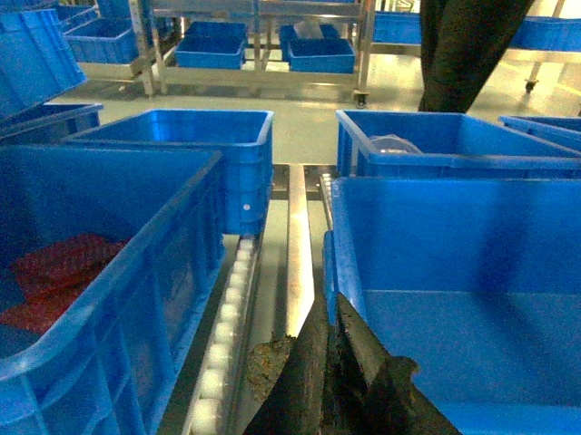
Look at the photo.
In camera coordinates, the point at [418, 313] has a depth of 0.465 m.
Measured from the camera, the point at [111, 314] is 0.224 m away.
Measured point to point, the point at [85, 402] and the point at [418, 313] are 0.375 m apart.
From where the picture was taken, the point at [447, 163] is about 0.533 m away.
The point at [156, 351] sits 0.313 m from the camera.
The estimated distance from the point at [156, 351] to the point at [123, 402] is 0.070 m.
